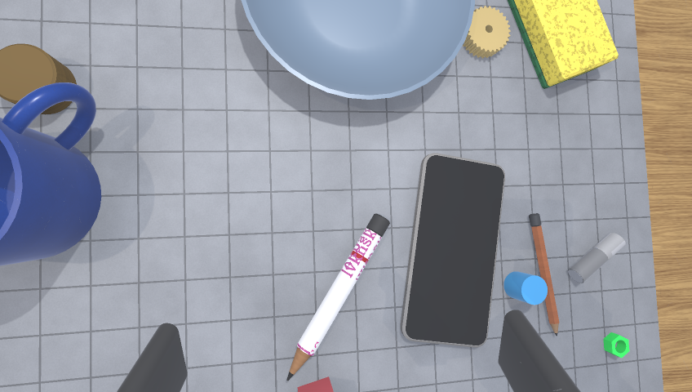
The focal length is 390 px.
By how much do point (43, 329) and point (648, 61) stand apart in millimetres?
1546

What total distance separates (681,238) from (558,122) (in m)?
1.204

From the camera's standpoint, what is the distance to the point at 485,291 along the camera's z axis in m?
0.299

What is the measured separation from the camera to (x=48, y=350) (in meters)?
0.253

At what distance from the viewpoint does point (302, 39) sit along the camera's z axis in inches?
11.29

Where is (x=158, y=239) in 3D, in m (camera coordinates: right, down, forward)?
(-0.130, 0.030, 0.268)

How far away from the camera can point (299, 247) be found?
0.285 meters

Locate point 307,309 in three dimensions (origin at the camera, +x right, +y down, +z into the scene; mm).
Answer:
(-28, 83, 283)

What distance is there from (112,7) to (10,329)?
0.225m

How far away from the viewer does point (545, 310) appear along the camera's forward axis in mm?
315

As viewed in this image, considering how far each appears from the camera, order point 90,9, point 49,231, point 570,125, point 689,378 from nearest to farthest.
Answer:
1. point 49,231
2. point 90,9
3. point 570,125
4. point 689,378

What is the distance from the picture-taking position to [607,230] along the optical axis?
330 millimetres

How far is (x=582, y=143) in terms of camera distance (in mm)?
330

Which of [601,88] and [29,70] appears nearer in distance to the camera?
[29,70]

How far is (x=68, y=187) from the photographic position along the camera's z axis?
223mm

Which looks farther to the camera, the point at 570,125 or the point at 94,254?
the point at 570,125

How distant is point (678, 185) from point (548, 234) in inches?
47.61
